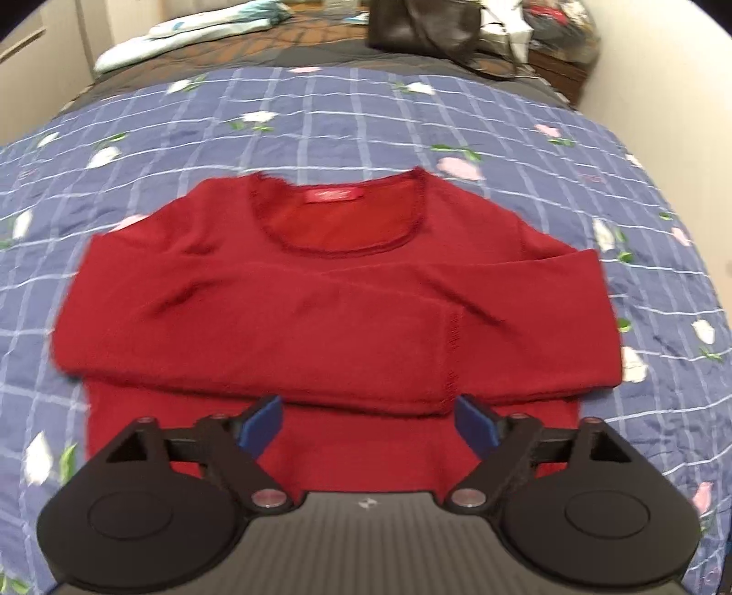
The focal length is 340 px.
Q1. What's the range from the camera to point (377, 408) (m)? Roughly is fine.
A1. 0.21 metres.

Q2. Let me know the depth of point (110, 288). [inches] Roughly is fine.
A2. 9 inches.

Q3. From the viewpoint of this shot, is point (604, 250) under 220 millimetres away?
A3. No.

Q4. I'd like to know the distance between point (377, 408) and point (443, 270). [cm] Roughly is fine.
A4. 13 centimetres.

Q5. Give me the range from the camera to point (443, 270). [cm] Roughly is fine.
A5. 27 centimetres.

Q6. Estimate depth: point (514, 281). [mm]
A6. 275 millimetres.

